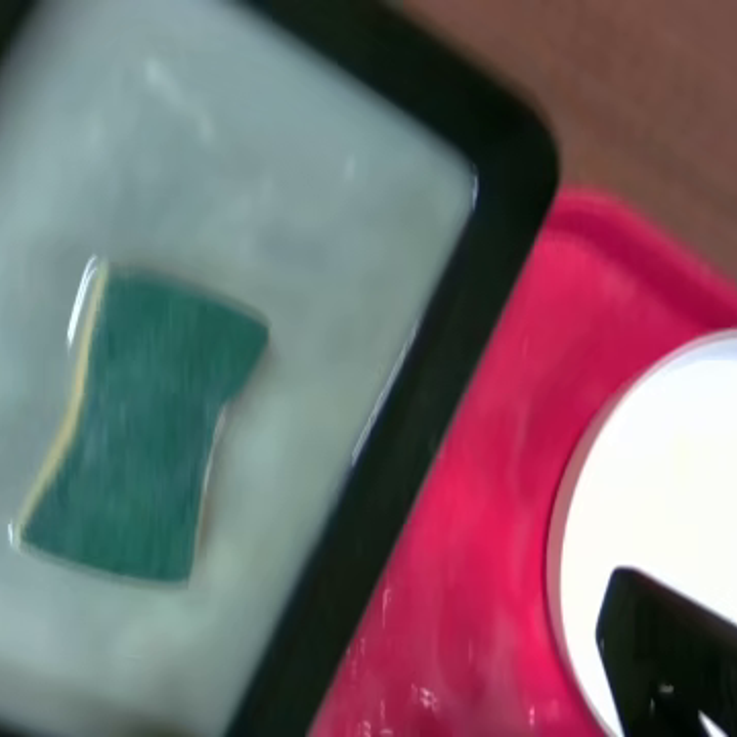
Query: Hooking the dark green scouring sponge near x=175, y=344 and towing it rightward across the picture would take it which way, toward the centre or away from the centre?
Result: toward the centre
Query: If the white plate near x=733, y=488 were pushed sideways toward the image's nearest edge, would it go left or right?
Result: right
